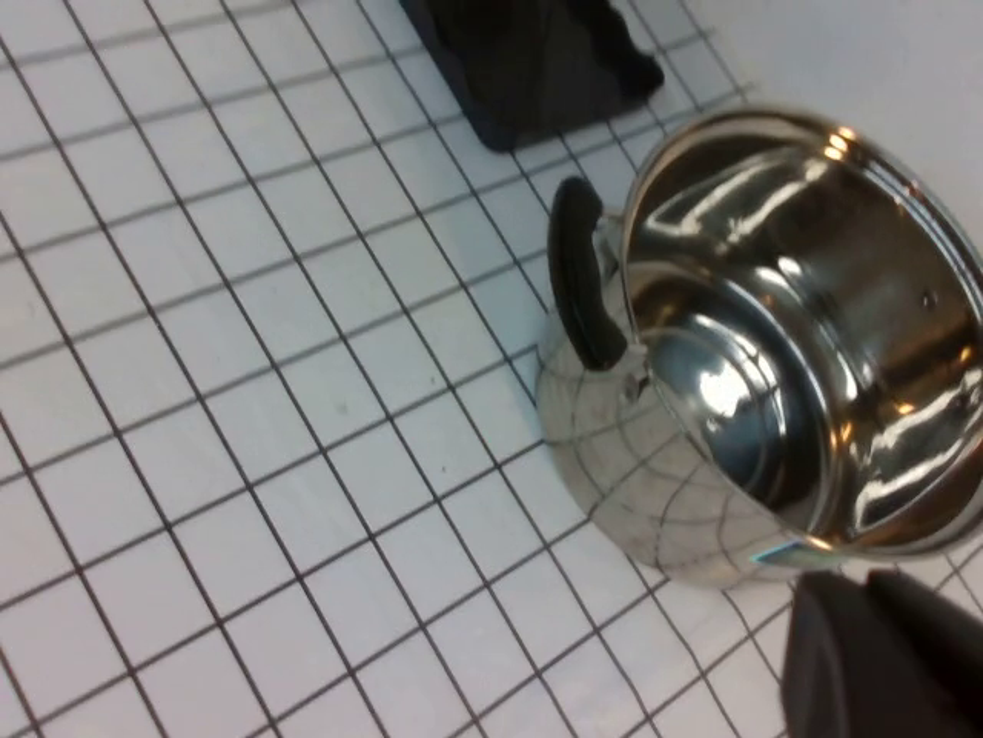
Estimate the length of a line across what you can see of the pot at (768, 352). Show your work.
Physical size ≈ 21.9 cm
Opposite edges: (758, 108), (758, 572)
Size in pixels = 572 - 108 = 464 px
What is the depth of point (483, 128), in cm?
54.2
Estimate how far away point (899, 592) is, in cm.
10.8
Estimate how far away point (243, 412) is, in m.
0.441
